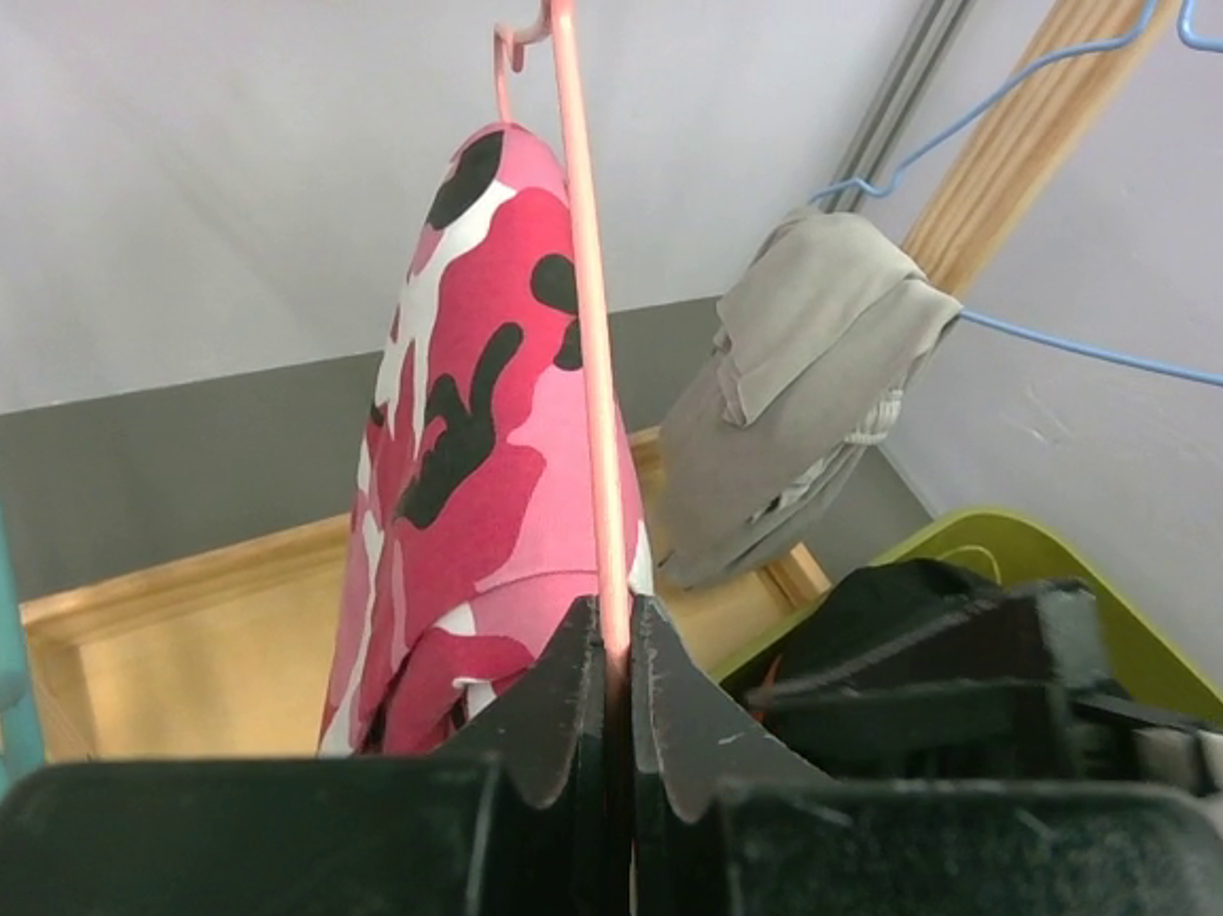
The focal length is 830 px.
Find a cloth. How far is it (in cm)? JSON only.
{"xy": [831, 319], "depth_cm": 46.3}
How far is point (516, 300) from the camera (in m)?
0.257
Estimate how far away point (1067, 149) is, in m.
0.410
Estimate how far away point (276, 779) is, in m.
0.034
